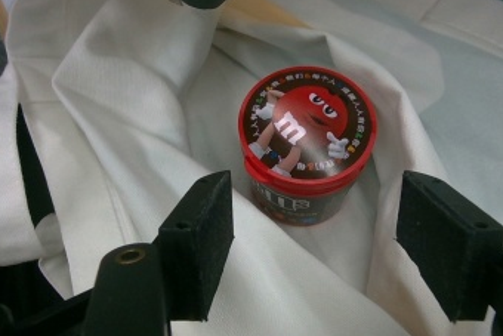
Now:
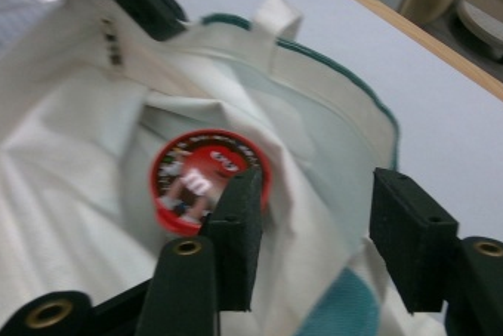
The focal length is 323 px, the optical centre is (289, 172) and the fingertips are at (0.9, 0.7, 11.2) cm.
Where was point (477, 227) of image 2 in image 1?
out of view
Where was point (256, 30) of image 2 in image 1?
out of view
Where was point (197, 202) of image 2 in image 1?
[289, 152]
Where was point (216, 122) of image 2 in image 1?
[318, 57]
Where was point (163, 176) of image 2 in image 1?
[253, 120]
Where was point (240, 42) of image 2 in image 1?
out of view
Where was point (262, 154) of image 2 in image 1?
[368, 100]
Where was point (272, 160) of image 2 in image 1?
[380, 108]
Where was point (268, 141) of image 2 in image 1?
[382, 85]
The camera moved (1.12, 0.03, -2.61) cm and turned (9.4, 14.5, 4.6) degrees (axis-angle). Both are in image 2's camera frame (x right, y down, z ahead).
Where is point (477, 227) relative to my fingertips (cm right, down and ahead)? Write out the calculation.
In image 1: out of view, so can't triangulate
Depth by eye ≈ 27.8 cm
Right of the camera = (x - centre x) * depth / focal length = (477 - 289) * 27.8 / 323 = 16.2 cm
Down from the camera = (y - centre y) * depth / focal length = (227 - 172) * 27.8 / 323 = 4.7 cm
Offset = (right, down, depth) - fingertips = (16.2, 4.7, 27.8) - (0.9, 0.7, 11.2) = (15.3, 4.0, 16.6) cm
Between the fingers? no
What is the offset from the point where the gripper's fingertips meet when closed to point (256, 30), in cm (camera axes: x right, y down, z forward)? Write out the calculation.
In image 1: out of view, so can't triangulate
Depth by eye ≈ 20.6 cm
Right of the camera = (x - centre x) * depth / focal length = (256 - 289) * 20.6 / 323 = -2.1 cm
Down from the camera = (y - centre y) * depth / focal length = (30 - 172) * 20.6 / 323 = -9.1 cm
Offset = (right, down, depth) - fingertips = (-2.1, -9.1, 20.6) - (0.9, 0.7, 11.2) = (-3.0, -9.8, 9.4) cm
Between the fingers? no
